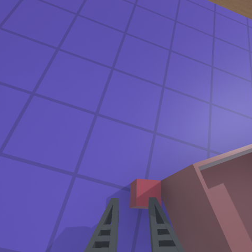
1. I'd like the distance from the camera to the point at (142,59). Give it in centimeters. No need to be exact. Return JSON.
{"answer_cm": 23}
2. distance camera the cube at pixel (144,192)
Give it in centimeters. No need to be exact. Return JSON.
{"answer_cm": 15}
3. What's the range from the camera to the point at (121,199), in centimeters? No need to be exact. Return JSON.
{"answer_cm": 16}
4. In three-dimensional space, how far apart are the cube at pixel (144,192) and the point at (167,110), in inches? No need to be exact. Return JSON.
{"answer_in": 4}
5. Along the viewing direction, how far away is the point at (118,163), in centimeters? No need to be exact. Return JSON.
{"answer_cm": 17}
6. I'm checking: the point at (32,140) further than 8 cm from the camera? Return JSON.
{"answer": true}
